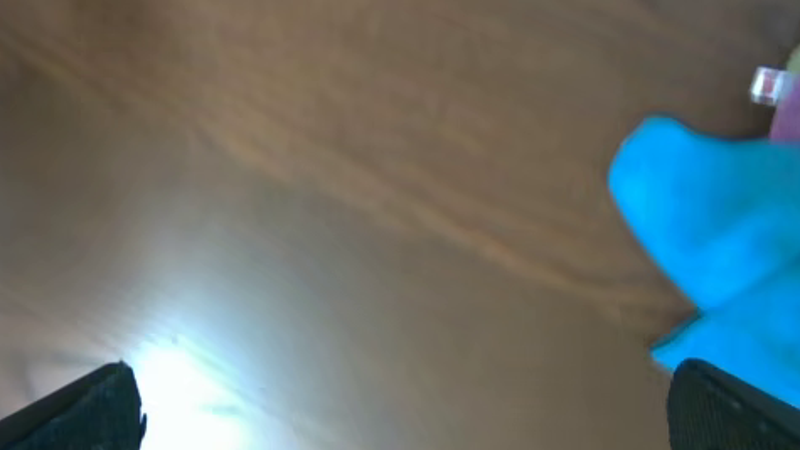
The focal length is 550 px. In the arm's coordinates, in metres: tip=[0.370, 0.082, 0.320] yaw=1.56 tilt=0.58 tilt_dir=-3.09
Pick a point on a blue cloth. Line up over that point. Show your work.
Blue cloth: pixel (784, 230)
Going straight down, the gripper lands at: (413, 314)
Offset right in the picture ≈ 0.258 m
Offset up in the picture ≈ 0.063 m
Picture right, in the arm's axes = (cos(yaw), sin(yaw)) = (cos(1.56), sin(1.56)) = (0.011, 1.000)
Picture up, in the arm's axes = (-sin(yaw), cos(yaw)) = (-1.000, 0.011)
Move = offset right · picture right + offset up · picture up = 0.258 · (0.011, 1.000) + 0.063 · (-1.000, 0.011) = (-0.060, 0.259) m
Target = tip + move = (0.370, 0.082) + (-0.060, 0.259) = (0.310, 0.341) m
Length of the move = √((-0.060)² + 0.259²) = 0.266 m
Lined up before the move (within 0.02 m)? 0.266 ≥ 0.02, so no
